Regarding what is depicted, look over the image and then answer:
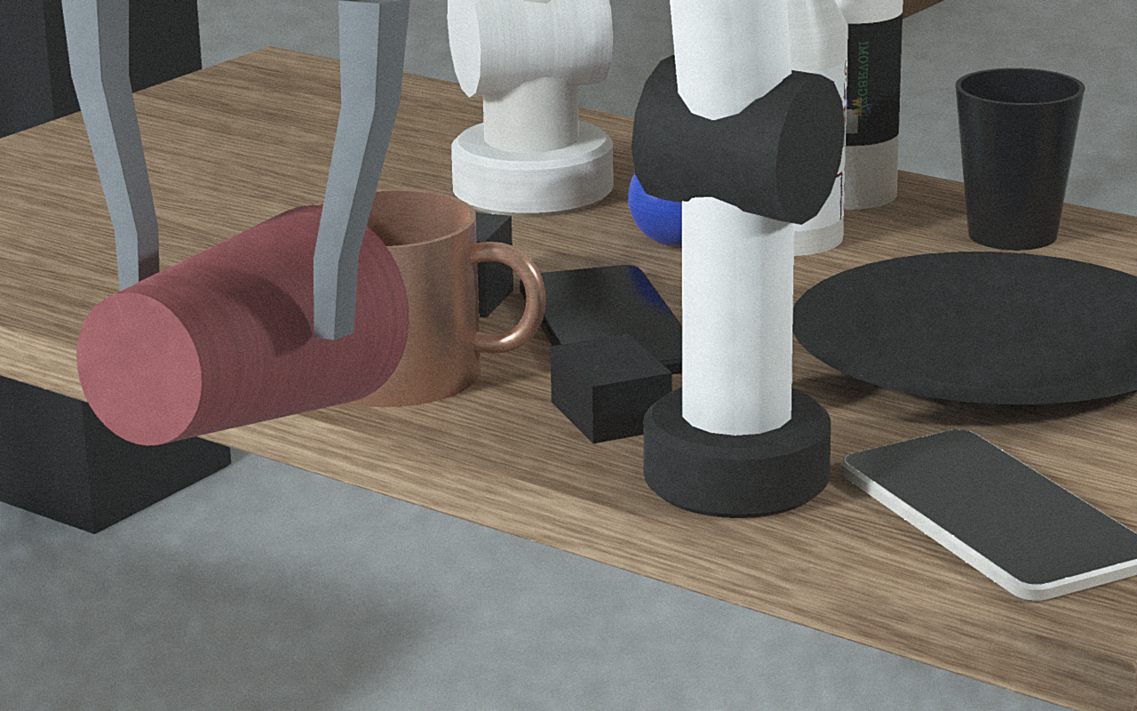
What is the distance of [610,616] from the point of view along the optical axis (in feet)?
8.811

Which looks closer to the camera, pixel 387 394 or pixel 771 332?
pixel 771 332

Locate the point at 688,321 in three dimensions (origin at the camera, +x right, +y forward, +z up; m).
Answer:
(0.054, 1.192, 0.015)

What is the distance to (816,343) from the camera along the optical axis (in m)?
1.352

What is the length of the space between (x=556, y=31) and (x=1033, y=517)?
20.00 inches

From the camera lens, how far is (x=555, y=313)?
141.4 centimetres

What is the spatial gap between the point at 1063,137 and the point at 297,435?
477 millimetres

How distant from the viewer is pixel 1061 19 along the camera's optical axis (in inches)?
187.34

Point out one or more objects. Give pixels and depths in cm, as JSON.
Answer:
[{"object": "block", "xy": [607, 386], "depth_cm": 126.7}, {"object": "phone", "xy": [997, 514], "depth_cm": 117.8}]

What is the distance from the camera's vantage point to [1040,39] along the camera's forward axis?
15.212ft

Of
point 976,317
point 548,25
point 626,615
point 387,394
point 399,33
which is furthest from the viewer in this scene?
point 626,615

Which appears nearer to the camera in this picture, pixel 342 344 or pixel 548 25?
pixel 342 344

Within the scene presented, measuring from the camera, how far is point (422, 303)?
4.281 ft

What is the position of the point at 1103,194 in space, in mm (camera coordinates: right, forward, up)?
(785, 3866, 236)

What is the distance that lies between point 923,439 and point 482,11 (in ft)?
1.421

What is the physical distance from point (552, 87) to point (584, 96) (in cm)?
281.0

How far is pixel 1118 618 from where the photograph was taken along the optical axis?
3.619 ft

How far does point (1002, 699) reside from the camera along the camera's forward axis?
251.5 centimetres
